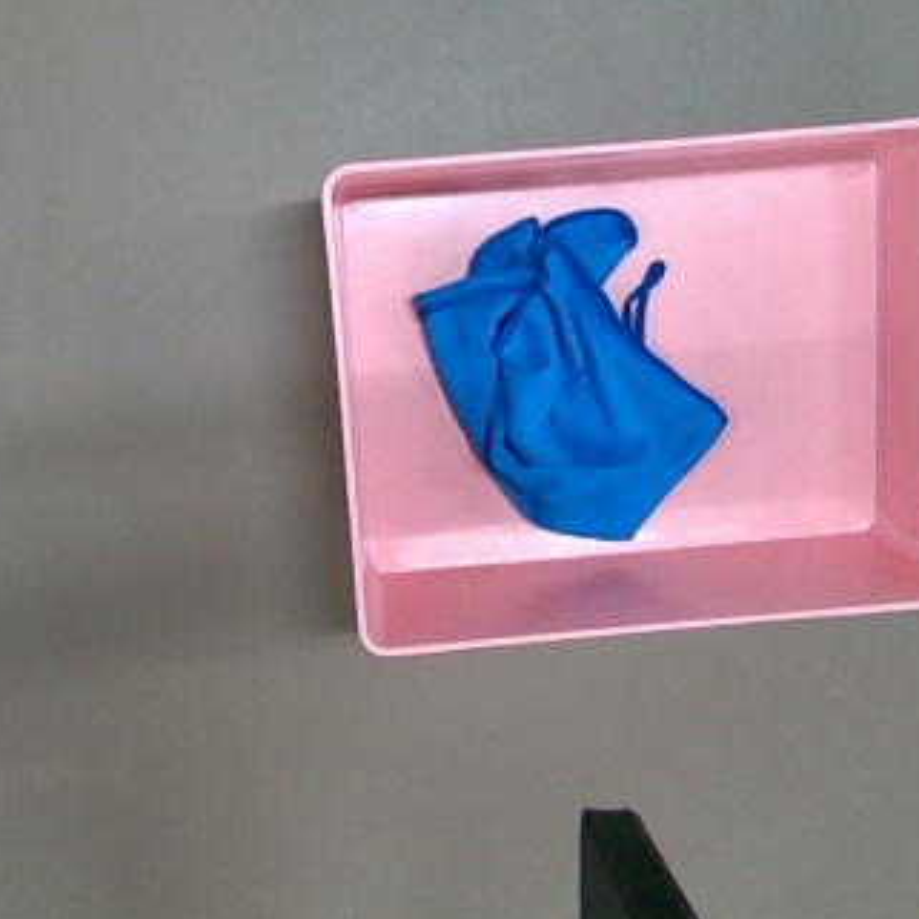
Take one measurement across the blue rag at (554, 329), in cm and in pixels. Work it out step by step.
Actual size ~ 18.1 cm
Edge pixels: (509, 226), (640, 522)
Apparent size = sqrt((640 - 509)**2 + (522 - 226)**2) = 324 px
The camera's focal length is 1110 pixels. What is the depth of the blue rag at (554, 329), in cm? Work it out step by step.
Depth = focal length * actual size / apparent size = 1110 * 18.1 / 324 = 62.0 cm
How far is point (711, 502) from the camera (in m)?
0.647
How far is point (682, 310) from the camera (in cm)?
62.6
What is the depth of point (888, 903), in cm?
69.7
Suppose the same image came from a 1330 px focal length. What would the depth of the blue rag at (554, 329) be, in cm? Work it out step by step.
Depth = focal length * actual size / apparent size = 1330 * 18.1 / 324 = 74.3 cm
